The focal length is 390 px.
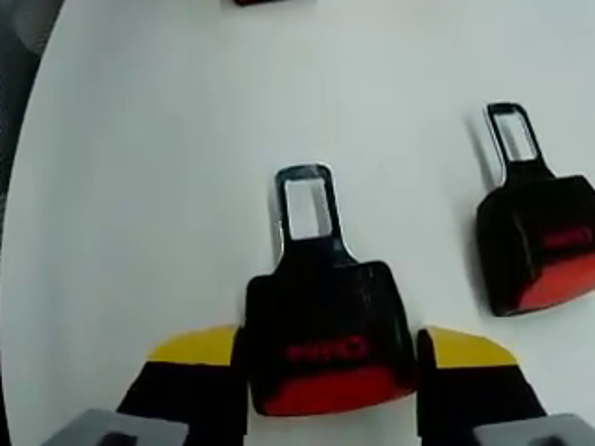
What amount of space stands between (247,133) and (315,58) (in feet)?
0.182

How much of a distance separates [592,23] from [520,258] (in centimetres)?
22.1

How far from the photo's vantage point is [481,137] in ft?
0.534

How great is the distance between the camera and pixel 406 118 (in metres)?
0.168

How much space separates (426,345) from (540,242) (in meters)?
0.054

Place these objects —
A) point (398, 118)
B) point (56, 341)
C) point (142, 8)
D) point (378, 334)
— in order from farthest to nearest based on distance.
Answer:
point (142, 8), point (398, 118), point (56, 341), point (378, 334)

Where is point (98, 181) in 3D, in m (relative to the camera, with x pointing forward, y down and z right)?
(0.163, -0.016, -0.092)

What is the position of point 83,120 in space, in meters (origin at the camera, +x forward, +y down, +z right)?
(0.176, -0.049, -0.112)

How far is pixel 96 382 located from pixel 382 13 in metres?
0.232

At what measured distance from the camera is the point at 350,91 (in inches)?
6.88

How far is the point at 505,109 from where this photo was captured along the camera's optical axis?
15.6 cm

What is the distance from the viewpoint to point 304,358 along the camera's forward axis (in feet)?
0.364

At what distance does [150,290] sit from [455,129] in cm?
14.9

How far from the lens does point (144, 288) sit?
0.145 meters

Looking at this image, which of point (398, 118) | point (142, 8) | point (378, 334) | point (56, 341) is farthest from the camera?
point (142, 8)

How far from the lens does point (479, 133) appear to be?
0.163 m

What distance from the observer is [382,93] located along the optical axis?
6.84 inches

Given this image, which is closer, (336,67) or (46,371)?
(46,371)

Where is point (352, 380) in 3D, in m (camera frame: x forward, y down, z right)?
(0.109, 0.047, 0.016)

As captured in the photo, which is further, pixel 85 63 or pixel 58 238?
pixel 85 63

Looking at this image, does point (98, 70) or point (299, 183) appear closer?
point (299, 183)

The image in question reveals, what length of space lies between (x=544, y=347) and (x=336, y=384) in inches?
3.43

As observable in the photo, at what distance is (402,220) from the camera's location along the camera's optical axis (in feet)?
0.494
